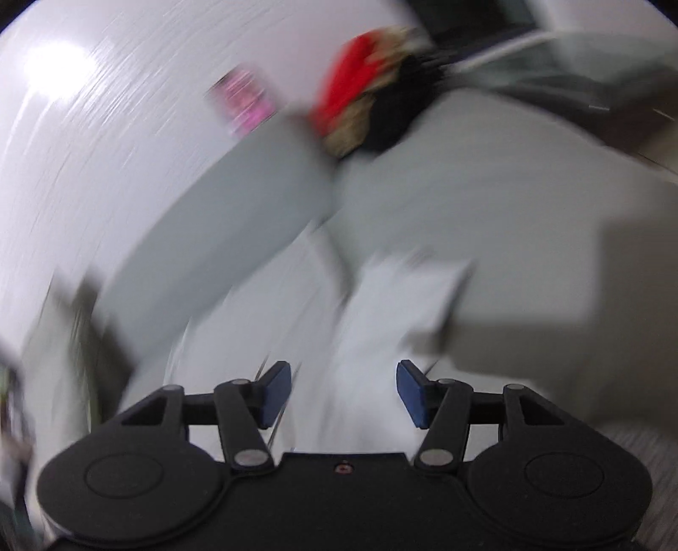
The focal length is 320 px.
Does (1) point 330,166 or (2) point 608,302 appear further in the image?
(1) point 330,166

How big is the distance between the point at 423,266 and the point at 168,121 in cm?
71.6

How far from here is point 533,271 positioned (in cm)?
16.6

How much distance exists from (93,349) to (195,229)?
53.1 cm

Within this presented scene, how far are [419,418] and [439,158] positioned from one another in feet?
0.957

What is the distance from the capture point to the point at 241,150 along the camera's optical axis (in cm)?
57.8

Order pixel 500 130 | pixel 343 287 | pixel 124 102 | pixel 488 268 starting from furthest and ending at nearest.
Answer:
pixel 124 102
pixel 343 287
pixel 500 130
pixel 488 268

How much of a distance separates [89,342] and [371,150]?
2.987ft

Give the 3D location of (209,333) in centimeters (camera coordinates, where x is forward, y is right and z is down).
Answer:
(56.8, -26.6, 7.3)

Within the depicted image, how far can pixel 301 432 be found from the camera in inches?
10.71

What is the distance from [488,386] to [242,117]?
0.705 meters

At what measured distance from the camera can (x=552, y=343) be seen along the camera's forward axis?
13.9 cm

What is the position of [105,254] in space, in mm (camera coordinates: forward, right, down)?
(784, -769, -130)

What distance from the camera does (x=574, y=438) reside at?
53 mm

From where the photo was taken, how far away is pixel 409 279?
0.270m

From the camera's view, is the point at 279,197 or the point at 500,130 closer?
the point at 500,130

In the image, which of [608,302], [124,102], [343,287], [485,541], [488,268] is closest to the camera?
[485,541]

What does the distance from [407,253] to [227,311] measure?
41.5 centimetres

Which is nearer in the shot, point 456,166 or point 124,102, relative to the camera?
point 456,166

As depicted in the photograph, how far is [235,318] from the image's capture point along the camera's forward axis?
538 millimetres

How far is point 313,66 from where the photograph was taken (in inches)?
22.20

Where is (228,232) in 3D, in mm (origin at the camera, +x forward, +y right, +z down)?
(635, -255, -135)

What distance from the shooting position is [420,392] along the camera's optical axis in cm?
9.7
